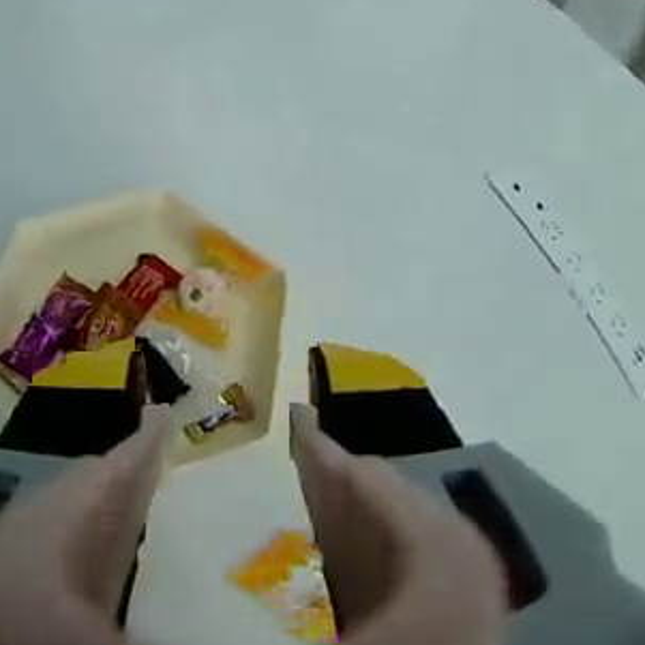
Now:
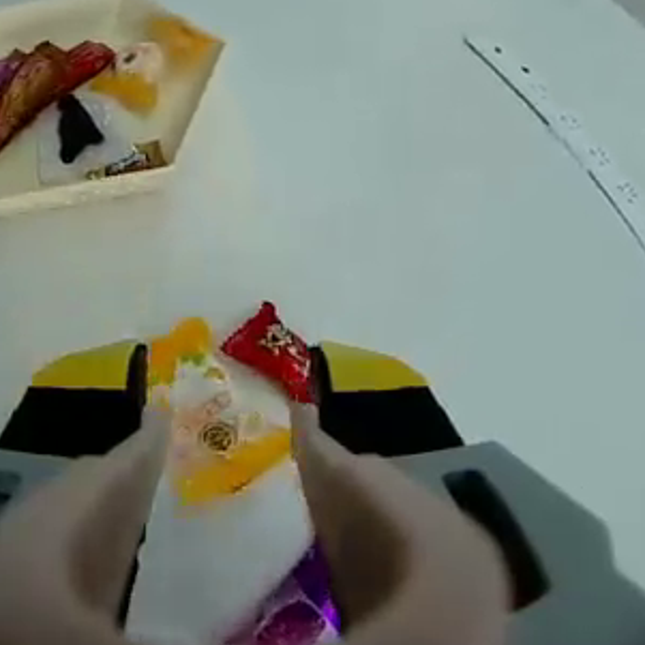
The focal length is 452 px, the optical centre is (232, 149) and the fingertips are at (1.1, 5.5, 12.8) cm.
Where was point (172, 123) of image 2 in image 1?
[251, 365]
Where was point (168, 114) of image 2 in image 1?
[243, 350]
